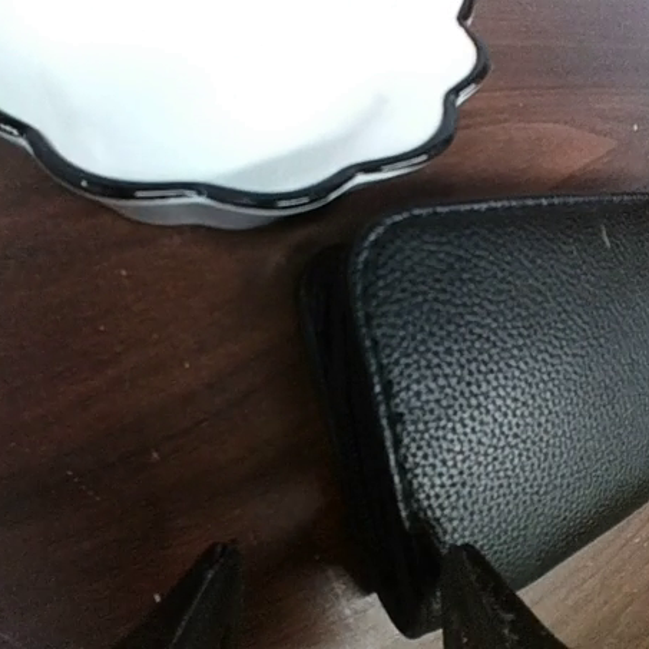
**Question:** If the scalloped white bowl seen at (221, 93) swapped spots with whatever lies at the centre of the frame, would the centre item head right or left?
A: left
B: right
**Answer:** A

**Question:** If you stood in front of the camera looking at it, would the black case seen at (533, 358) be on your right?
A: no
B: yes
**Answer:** A

